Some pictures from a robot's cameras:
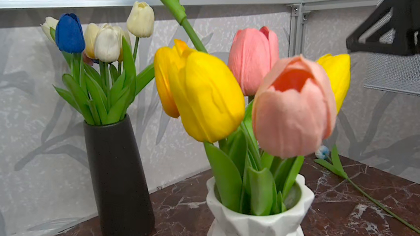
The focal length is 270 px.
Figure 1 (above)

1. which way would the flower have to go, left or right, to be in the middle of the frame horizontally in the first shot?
left
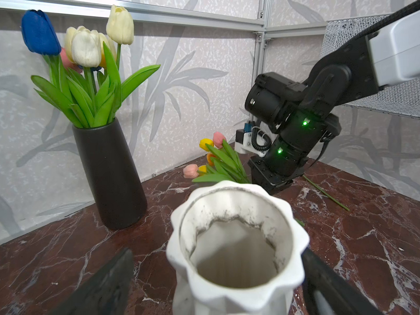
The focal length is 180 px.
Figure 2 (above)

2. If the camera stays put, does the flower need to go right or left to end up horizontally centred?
right
